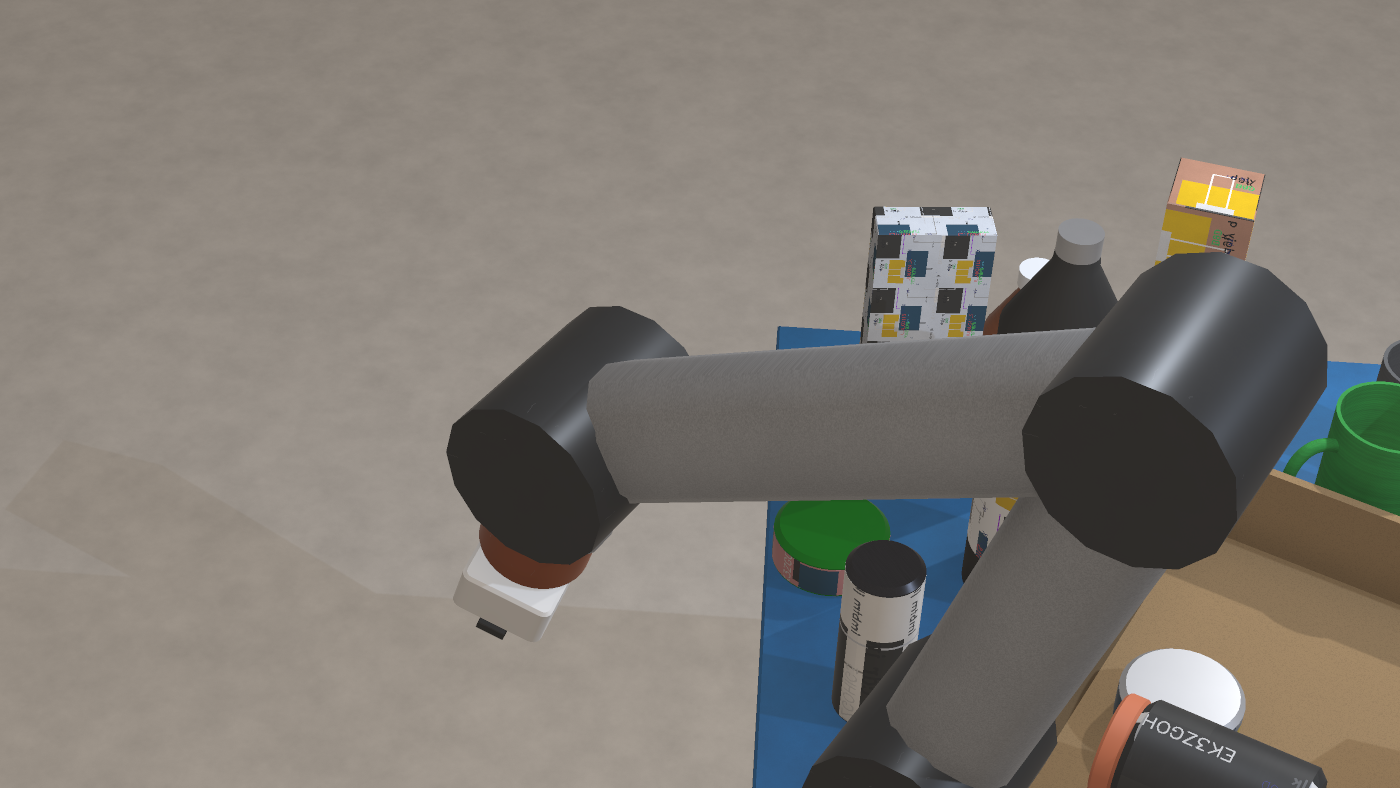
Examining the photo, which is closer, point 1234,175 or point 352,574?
point 1234,175

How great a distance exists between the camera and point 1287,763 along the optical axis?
1.413 meters

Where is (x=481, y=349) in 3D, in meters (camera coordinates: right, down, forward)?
(-0.315, -0.064, 3.253)

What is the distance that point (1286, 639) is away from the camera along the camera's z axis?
1612 millimetres

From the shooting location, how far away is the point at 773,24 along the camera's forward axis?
3.994 meters

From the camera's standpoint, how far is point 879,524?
1644 mm

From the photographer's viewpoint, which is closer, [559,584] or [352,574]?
[559,584]

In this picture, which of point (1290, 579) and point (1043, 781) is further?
point (1290, 579)

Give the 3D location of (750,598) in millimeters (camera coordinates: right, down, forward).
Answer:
(64, 261, 2879)

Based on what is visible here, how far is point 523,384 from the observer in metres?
1.240

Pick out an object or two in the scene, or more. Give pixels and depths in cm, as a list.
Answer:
- can (875, 618): 146.5 cm

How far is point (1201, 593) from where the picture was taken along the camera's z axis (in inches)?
64.79

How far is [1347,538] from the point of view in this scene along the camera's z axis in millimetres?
1636

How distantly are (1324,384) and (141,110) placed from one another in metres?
2.951

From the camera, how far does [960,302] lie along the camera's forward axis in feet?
5.729

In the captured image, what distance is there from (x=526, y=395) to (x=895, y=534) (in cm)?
52.9

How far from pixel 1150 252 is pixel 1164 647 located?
1.971 m

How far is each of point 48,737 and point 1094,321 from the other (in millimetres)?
1633
